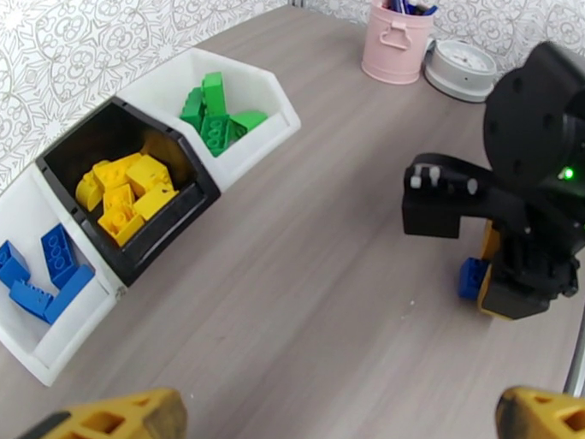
Query: From the camera's view, a person staring at the yellow lego at <121, 222> hears 'look at the blue brick at <472, 272>'. Which way do they turn, right or left?
[A] left
[B] right
Result: B
Query: After a horizontal flip of this photo, the blue brick at <472, 272> would be on which side of the gripper: left or right?
[A] left
[B] right
Result: A
Query: Turning the photo upside down by spinning it 180 degrees, on which side would the yellow lego at <121, 222> appear, left or right?
[A] left
[B] right
Result: B
